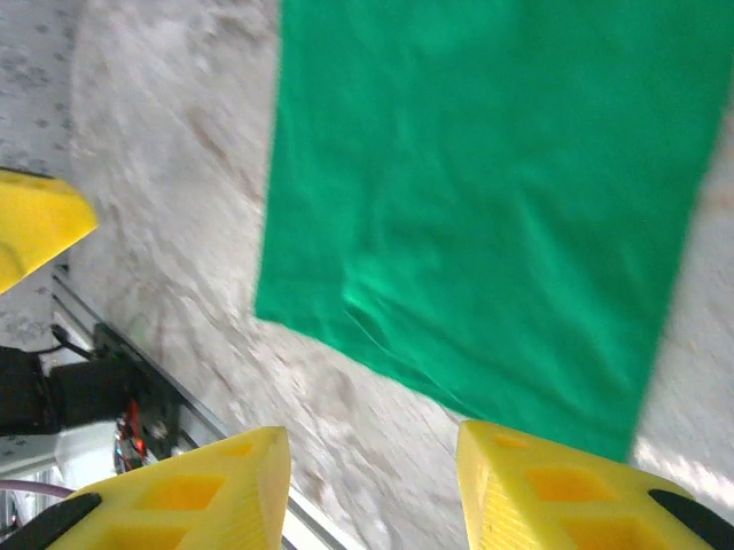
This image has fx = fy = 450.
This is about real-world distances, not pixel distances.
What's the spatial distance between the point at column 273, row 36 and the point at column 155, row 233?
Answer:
About 21.1 cm
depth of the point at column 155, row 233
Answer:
About 39.0 cm
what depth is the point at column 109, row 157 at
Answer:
About 45.7 cm
